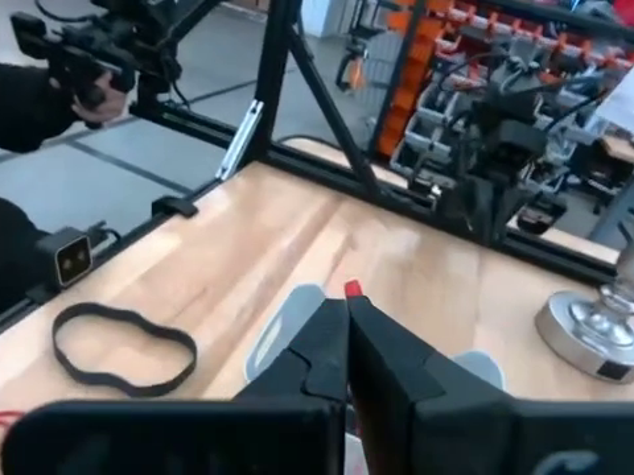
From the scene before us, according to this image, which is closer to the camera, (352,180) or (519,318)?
(519,318)

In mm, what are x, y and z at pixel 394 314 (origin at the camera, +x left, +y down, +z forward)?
(-92, 93, 515)

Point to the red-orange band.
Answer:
[352,289]

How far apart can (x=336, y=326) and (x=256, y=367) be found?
10.88 inches

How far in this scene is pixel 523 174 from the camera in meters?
0.515

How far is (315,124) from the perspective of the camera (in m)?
2.941

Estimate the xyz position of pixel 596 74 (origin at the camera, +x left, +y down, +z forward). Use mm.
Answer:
(-1187, -694, 1849)

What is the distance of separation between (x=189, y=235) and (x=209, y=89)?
9.617ft

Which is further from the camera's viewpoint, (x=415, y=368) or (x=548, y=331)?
(x=548, y=331)

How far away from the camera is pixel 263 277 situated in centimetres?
51.1

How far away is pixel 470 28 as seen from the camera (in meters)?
1.988

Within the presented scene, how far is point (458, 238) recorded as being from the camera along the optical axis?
0.712m

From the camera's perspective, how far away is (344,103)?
3545mm

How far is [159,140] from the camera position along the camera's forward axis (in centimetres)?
261.6

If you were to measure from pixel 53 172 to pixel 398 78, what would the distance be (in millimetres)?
1898

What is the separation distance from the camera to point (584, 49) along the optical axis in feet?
6.033

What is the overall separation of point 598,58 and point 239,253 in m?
1.961

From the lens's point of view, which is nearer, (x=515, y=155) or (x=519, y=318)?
(x=515, y=155)
